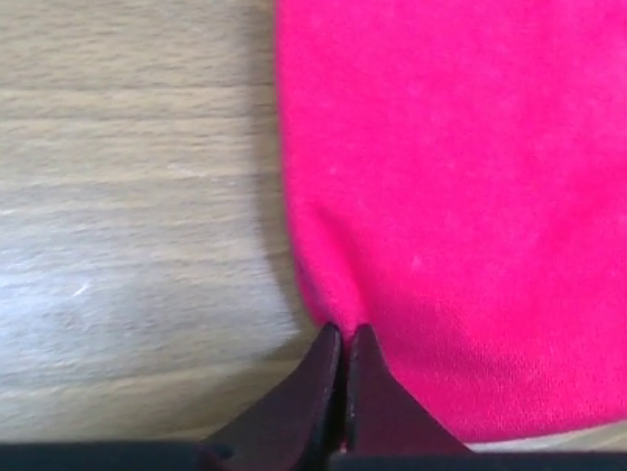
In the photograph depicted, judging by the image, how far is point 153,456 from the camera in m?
0.034

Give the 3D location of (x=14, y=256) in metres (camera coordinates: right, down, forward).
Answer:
(-0.064, 0.005, 0.138)

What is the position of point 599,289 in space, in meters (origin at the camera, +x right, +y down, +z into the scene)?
(0.082, 0.015, 0.166)

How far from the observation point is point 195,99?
0.510 feet

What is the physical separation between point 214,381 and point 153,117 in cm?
6.4

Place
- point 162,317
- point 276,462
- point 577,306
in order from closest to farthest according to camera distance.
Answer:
point 276,462, point 162,317, point 577,306

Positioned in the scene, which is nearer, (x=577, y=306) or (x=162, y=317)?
(x=162, y=317)

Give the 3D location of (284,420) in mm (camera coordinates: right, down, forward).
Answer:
(-4, 27, 87)

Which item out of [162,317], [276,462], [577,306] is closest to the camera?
[276,462]

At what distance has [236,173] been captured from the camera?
6.09 inches

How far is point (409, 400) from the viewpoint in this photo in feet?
0.307

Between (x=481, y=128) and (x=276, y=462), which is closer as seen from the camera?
(x=276, y=462)

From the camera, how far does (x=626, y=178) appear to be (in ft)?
0.578

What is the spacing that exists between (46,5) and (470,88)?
108mm

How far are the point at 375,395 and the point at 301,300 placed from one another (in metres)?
0.058

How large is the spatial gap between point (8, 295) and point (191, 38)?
74 mm

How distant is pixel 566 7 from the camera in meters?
0.179

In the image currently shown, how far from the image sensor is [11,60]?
0.480 feet

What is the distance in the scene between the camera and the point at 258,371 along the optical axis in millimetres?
147

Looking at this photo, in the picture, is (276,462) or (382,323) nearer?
(276,462)

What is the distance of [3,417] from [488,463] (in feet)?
0.417

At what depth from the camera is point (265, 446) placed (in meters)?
0.077
